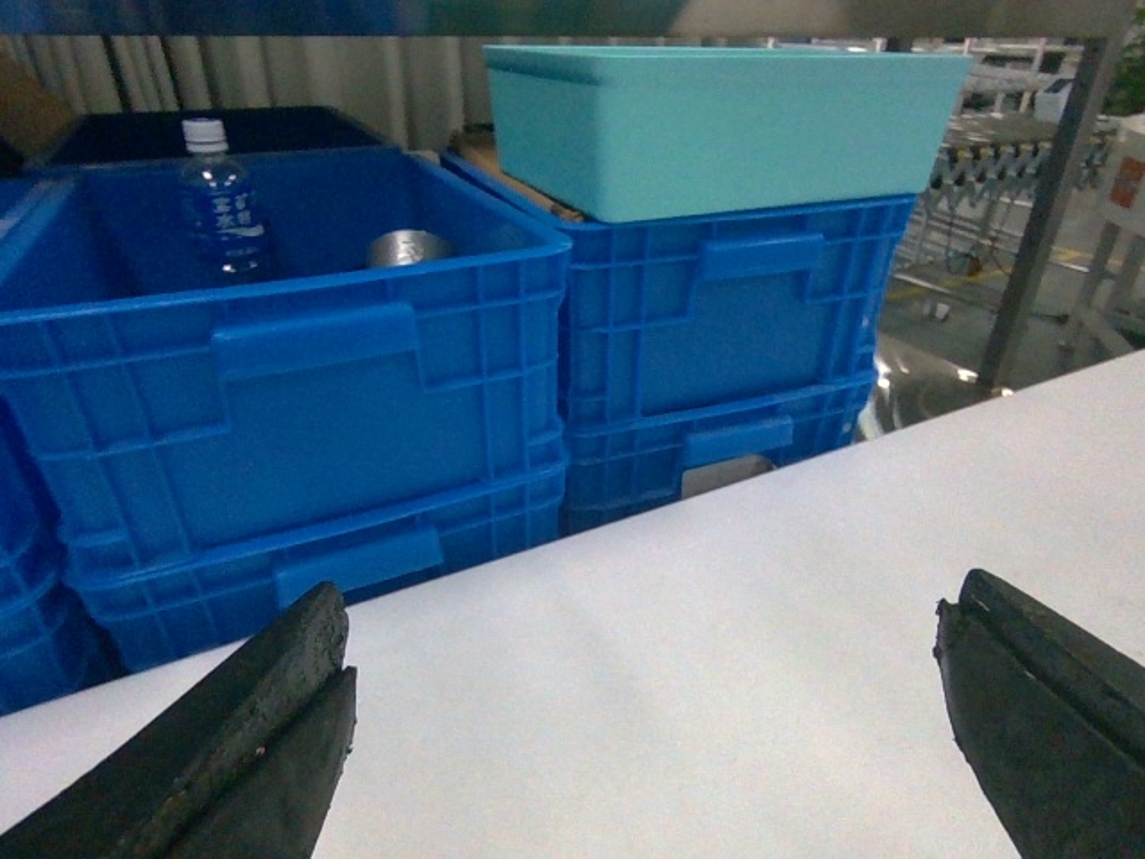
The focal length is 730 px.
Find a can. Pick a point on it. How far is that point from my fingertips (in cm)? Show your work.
Where the fingertips would meet: at (650, 608), depth ≈ 10.0 cm
Can: at (408, 247), depth ≈ 59.5 cm
Forward = object depth - fingertip depth = 59.5 - 10.0 = 49.5 cm
Right of the fingertips ≈ -15.6 cm
Down from the fingertips ≈ -18.6 cm
Straight-line distance = sqrt(forward^2 + right^2 + down^2) = sqrt(49.5^2 + (-15.6)^2 + (-18.6)^2) = 55.1 cm
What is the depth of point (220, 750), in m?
0.074
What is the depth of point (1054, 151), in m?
1.148
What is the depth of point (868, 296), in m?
0.615
